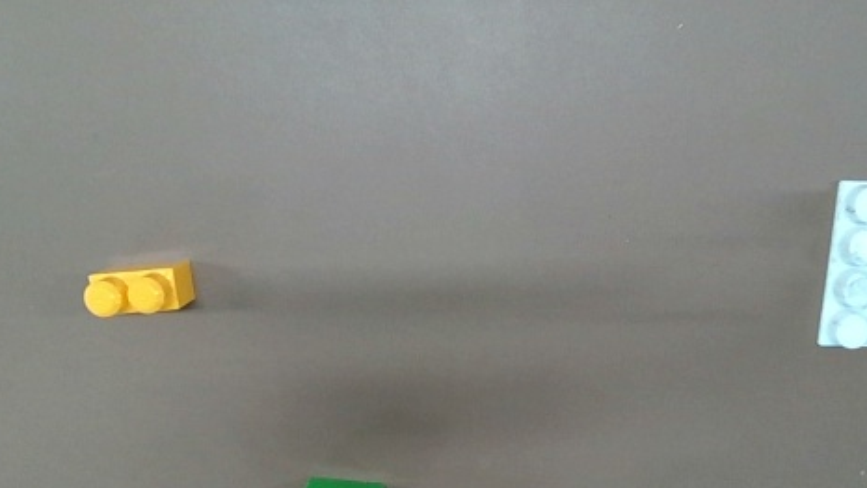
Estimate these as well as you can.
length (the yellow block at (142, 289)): 7 cm
